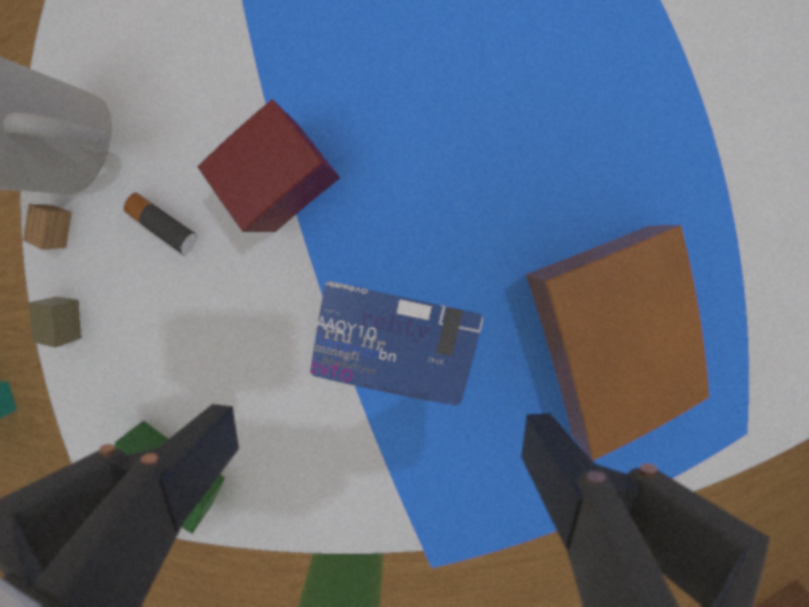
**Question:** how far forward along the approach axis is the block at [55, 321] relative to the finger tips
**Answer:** 6.7 cm

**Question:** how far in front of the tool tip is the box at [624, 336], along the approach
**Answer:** 6.0 cm

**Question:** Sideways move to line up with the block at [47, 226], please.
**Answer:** left by 22.0 cm

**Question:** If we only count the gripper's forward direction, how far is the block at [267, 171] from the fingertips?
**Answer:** 4.6 cm

